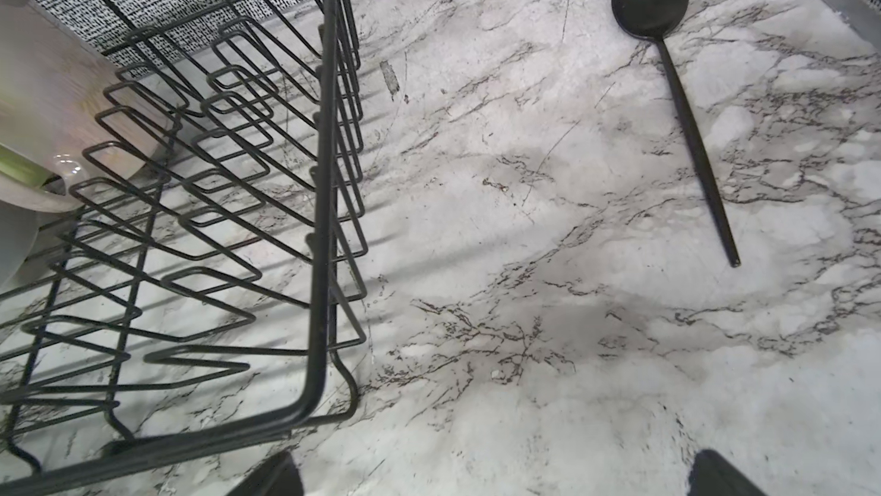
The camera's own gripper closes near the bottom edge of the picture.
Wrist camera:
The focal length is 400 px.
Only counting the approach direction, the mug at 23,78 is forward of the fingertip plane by eight inches.
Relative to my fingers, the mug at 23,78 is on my left.
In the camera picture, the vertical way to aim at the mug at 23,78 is up.
